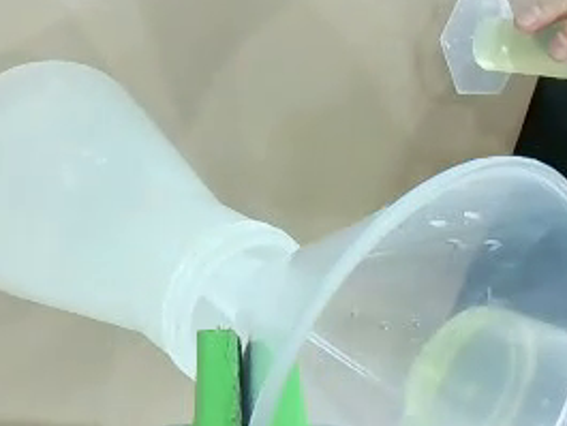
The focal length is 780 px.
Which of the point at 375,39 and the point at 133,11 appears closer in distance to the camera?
the point at 133,11

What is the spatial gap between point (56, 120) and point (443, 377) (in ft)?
0.697

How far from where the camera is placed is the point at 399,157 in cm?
47.4

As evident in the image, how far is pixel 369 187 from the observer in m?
0.464

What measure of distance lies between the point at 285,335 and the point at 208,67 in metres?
0.267

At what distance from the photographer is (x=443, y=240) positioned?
6.72 inches

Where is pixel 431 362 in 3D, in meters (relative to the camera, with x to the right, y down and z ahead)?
(0.038, 0.038, 0.193)

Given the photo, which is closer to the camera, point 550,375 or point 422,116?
point 550,375

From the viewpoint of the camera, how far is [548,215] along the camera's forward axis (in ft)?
0.521

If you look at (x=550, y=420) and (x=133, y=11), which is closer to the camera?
(x=550, y=420)

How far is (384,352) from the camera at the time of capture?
0.193 metres

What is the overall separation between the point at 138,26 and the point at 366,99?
15.3 centimetres

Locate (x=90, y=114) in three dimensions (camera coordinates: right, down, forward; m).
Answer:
(-0.085, -0.043, 0.334)

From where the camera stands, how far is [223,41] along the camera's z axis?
37.5cm

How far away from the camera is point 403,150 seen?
475 mm

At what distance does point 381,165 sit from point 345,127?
4.1 centimetres

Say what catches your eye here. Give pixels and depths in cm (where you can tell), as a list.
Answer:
- little solution (506,41): 45.0 cm
- clear funnel (441,305)

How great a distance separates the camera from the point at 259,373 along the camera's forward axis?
0.129 meters
